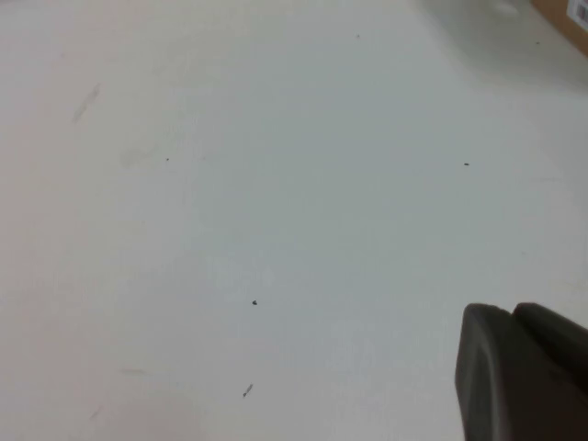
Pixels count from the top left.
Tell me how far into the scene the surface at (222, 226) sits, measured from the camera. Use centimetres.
I'd say 32.0 centimetres.
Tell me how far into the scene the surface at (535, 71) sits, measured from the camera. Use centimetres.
I'd say 39.1 centimetres.
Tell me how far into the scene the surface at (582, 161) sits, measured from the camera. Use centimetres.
I'd say 32.5 centimetres.
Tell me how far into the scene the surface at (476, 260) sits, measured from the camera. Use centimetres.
I'd say 28.6 centimetres.
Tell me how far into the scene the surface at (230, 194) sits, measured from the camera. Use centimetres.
I'd say 33.7 centimetres.
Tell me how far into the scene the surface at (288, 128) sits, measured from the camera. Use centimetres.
I'd say 37.4 centimetres.
